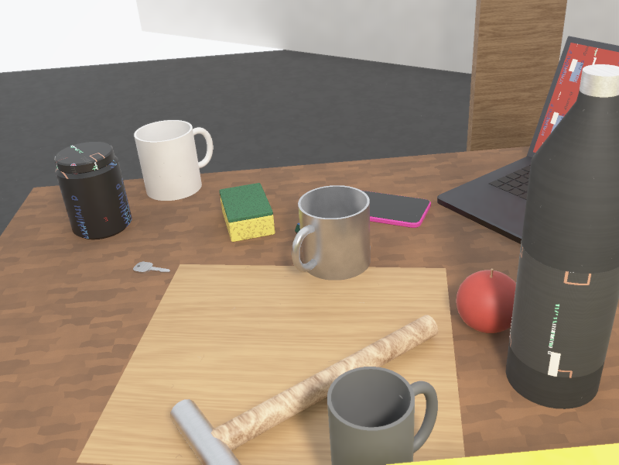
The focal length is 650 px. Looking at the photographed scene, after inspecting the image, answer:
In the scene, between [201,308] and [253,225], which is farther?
[253,225]

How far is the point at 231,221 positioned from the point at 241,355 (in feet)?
0.79

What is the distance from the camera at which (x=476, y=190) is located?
3.186ft

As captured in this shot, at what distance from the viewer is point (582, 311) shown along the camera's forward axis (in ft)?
1.81

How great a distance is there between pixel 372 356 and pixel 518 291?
0.525 ft

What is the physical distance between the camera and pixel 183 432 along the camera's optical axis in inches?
23.26

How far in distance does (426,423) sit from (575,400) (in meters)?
0.16

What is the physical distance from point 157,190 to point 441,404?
1.944 feet

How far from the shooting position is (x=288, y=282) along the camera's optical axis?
817 millimetres

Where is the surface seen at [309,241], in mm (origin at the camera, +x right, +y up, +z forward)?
(0, -11, 802)

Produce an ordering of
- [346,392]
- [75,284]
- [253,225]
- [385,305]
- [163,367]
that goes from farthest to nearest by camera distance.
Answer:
[253,225] > [75,284] > [385,305] > [163,367] > [346,392]

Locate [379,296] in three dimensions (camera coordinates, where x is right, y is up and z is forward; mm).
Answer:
(84, -77, 779)

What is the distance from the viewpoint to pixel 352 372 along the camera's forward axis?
0.51 m

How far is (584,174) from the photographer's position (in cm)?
49.5

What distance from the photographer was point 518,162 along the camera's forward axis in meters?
1.04

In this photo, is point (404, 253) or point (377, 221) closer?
point (404, 253)

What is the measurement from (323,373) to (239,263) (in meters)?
0.27

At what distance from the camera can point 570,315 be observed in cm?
55.5

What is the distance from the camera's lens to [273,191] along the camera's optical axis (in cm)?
103.8

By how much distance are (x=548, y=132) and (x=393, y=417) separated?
66.7 cm

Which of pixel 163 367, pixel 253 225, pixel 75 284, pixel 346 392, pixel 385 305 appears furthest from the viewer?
pixel 253 225

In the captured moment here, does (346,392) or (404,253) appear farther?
(404,253)

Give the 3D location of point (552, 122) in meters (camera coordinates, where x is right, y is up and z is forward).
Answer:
(0.385, 0.175, 1.026)
